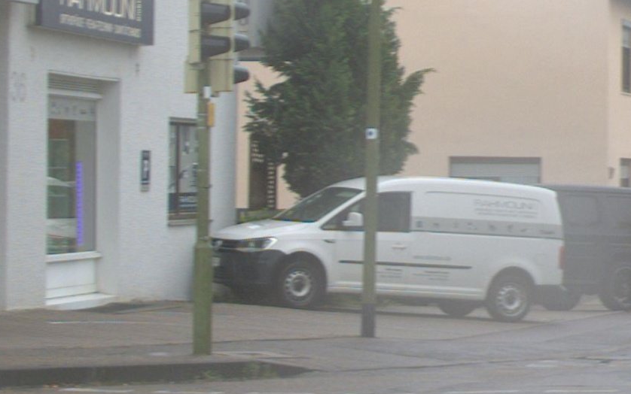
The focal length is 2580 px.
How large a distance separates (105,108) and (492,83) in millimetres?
23254

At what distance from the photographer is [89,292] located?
29411 mm

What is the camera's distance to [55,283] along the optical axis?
27.6 metres

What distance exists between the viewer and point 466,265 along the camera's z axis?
33.3m

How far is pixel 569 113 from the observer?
51.9 meters

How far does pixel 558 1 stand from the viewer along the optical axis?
51926mm

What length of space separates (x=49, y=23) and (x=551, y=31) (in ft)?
85.0

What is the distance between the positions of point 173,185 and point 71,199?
149 inches

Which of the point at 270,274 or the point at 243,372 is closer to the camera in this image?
the point at 243,372

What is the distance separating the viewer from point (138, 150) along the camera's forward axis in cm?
3051

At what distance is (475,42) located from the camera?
5243cm

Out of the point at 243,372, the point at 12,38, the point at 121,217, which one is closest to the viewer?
the point at 243,372

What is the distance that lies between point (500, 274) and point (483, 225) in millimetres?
671

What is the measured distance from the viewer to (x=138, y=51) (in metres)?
30.3

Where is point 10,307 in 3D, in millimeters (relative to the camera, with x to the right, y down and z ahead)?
(-3143, 1132, 26835)

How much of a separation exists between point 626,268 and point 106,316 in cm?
1602

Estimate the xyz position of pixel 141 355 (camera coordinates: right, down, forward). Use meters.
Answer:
(-1.41, 1.28, 21.10)

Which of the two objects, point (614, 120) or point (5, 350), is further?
point (614, 120)

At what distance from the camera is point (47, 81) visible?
27.4 metres

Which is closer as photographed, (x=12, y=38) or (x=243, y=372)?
(x=243, y=372)

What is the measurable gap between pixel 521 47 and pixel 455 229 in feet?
63.6

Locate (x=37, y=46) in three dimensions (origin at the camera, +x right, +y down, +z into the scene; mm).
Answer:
(-2884, -1548, 26941)

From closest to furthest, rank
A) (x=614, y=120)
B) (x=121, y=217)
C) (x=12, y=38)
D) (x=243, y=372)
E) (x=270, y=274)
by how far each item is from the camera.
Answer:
(x=243, y=372)
(x=12, y=38)
(x=121, y=217)
(x=270, y=274)
(x=614, y=120)
